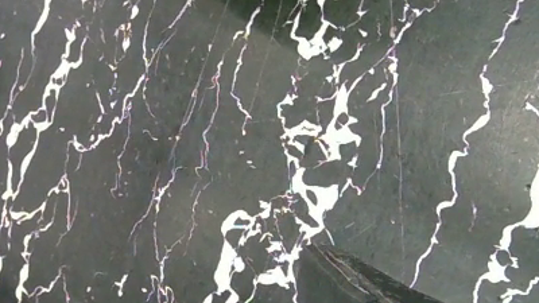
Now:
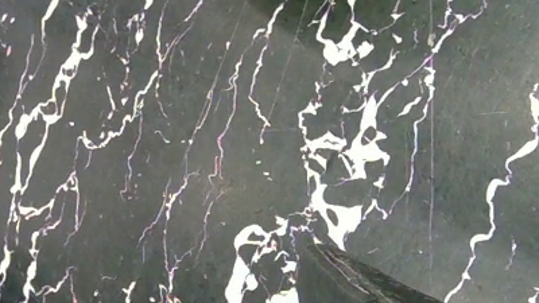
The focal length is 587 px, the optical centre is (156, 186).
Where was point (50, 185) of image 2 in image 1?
[41, 189]
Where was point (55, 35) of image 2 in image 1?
[45, 47]
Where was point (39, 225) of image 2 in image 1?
[31, 228]
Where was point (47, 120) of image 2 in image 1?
[38, 127]
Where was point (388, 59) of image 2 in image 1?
[356, 52]
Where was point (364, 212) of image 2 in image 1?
[340, 190]
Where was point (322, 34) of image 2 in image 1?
[296, 32]
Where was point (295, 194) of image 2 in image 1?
[277, 179]
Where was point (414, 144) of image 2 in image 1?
[382, 126]
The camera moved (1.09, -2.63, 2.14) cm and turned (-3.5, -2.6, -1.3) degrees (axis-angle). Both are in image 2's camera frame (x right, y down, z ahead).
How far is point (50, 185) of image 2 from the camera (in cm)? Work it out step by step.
Same point in image 1: (41, 189)
Lens distortion: small
With the camera's turn undone = (41, 189) rotated by (3.5, 2.6, 1.3) degrees = (69, 151)
Disparity in y = 151 - 185 = -34 px
Pixels from centre = 151 - 186 = -35 px
Depth = (focal length · move down - pixels from centre · move ahead) / disparity = (587 · (-2.63) - (-35) · 2.14) / (-34) = (-1543.81 - (-74.9)) / (-34) = -1468.91 / (-34) = 43.2 cm
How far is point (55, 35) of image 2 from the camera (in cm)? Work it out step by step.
Same point in image 1: (45, 47)
Lens distortion: small
With the camera's turn undone = (45, 47) rotated by (3.5, 2.6, 1.3) degrees = (74, 7)
Disparity in y = 7 - 35 = -28 px
Pixels from centre = 7 - 186 = -179 px
Depth = (focal length · move down - pixels from centre · move ahead) / disparity = (587 · (-2.63) - (-179) · 2.14) / (-28) = (-1543.81 - (-383.06)) / (-28) = -1160.75 / (-28) = 41.5 cm
